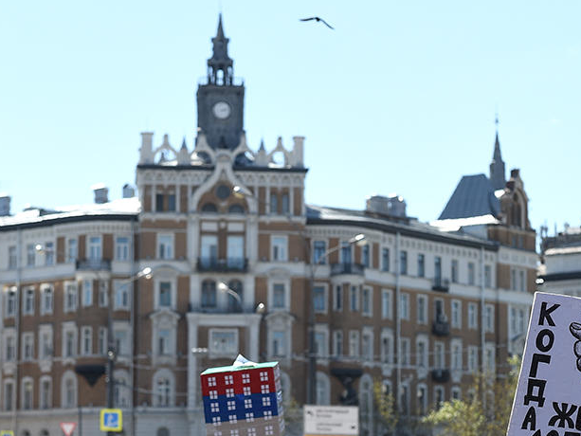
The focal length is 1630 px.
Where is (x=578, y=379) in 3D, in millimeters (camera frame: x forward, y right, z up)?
(9733, 1727, -968)

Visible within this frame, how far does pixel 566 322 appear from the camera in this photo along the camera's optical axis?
9.79 m

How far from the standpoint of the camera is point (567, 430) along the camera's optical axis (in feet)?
31.8

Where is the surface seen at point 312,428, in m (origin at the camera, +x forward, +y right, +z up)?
(34.18, 0.46, -4.44)

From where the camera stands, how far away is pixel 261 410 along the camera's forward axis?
555 inches

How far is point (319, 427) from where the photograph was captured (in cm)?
3393

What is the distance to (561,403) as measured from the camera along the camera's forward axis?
9.70 metres

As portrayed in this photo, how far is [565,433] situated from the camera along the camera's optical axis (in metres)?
9.70

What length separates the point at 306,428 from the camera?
34.6 m

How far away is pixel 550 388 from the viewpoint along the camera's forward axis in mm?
9702

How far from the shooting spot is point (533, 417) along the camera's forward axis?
9.66 m

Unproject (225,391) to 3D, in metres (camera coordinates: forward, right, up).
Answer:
(14.09, -0.57, -1.51)
